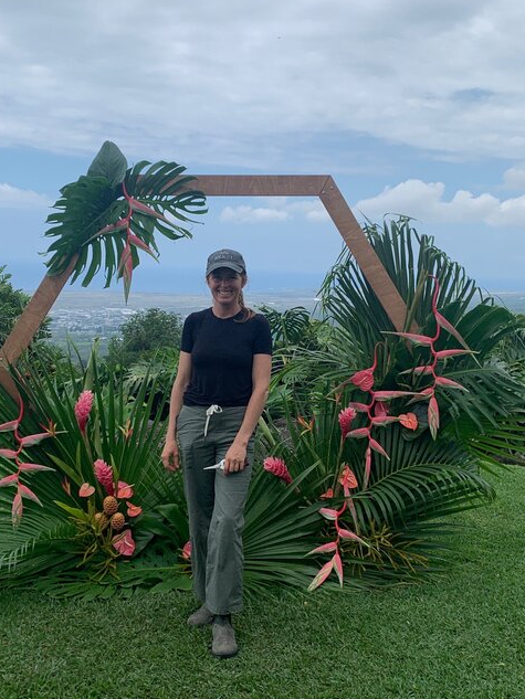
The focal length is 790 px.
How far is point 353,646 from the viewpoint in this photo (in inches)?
137

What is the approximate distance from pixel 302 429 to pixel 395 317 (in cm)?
86

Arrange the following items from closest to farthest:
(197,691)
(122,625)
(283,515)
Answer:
1. (197,691)
2. (122,625)
3. (283,515)

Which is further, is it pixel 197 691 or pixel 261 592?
pixel 261 592

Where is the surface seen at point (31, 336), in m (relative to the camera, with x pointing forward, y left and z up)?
(4.17, 1.23, 0.07)

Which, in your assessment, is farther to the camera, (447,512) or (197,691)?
(447,512)

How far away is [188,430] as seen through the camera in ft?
11.9

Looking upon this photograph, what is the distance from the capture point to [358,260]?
4269 millimetres

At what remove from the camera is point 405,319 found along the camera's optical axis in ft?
13.8

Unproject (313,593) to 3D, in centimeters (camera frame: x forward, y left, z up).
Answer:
(404, -26, -125)

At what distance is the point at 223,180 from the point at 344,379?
1.32 m

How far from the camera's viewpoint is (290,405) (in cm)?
507

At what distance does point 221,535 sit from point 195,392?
0.66 metres

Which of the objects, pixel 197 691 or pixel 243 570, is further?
pixel 243 570

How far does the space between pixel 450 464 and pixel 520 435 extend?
0.66 metres

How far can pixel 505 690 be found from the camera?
124 inches

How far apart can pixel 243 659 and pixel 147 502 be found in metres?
1.23

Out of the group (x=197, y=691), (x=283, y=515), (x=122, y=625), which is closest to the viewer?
(x=197, y=691)

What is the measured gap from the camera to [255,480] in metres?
4.26

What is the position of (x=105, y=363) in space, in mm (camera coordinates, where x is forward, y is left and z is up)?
(4612, 921, -84)

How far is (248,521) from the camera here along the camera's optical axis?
416 cm

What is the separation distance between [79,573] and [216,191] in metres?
2.16

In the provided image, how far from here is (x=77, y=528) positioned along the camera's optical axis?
4.09 m
